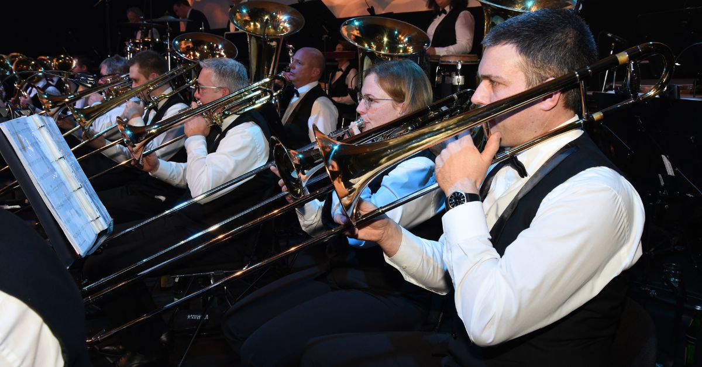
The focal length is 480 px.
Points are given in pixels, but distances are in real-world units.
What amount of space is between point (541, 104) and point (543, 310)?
631 millimetres

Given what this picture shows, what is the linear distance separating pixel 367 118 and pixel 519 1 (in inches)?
52.6

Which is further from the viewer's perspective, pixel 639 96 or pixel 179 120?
pixel 179 120

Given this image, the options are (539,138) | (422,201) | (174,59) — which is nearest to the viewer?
(539,138)

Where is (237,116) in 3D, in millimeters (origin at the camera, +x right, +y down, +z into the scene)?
(-754, -448, 3201)

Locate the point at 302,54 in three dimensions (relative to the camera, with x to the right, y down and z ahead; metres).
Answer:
(-0.51, -1.37, 5.11)

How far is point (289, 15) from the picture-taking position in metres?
4.60

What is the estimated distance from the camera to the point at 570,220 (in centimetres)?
122

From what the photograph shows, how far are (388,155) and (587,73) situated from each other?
615mm

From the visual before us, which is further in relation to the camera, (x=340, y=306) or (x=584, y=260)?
(x=340, y=306)

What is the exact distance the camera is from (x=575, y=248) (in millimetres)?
1202

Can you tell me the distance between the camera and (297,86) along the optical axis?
16.8 feet

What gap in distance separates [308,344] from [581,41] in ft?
4.55

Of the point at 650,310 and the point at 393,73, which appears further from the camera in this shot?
the point at 650,310

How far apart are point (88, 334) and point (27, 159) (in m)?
1.93

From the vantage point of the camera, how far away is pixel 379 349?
5.49ft

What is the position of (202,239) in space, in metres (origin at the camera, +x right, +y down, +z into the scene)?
(-0.90, 0.34, 2.94)

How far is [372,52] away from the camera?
153 inches

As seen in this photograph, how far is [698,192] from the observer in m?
2.90

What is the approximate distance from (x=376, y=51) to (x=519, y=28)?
8.12 ft

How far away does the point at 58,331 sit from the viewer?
2.84 ft

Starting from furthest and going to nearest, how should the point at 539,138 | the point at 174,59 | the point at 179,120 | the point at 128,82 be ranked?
the point at 174,59, the point at 128,82, the point at 179,120, the point at 539,138

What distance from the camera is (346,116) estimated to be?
628cm
